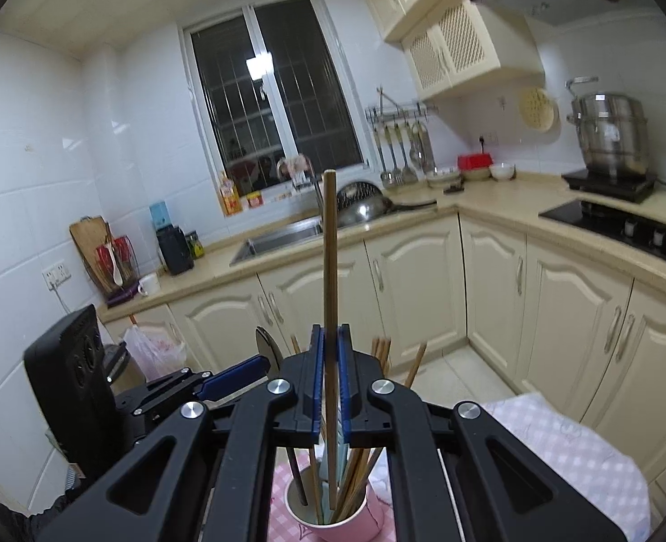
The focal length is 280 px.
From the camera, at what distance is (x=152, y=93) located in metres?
1.133

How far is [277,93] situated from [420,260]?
1246 millimetres

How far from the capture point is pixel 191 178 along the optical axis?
137.4 centimetres

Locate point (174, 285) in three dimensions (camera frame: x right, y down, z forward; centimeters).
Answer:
(-69.5, 6.8, 107.8)

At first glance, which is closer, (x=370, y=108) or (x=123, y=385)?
(x=123, y=385)

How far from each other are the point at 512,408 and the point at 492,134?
1.575 m

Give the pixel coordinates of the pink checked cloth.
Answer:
[284,540]

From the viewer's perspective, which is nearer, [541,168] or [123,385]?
[123,385]

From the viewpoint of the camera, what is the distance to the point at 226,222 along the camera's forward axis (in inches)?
59.44

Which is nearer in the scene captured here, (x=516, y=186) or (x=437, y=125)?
(x=516, y=186)

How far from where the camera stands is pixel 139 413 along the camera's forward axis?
13.5cm

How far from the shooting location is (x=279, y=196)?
5.061 ft

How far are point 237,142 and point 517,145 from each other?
1.587 meters

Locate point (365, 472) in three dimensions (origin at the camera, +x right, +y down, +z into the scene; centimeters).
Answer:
(2.8, 17.6, 19.6)

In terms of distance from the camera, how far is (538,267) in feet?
2.239

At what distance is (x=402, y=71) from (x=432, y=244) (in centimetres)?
111.9

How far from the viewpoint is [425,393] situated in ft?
3.848

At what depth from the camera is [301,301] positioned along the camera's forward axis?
3.605 feet
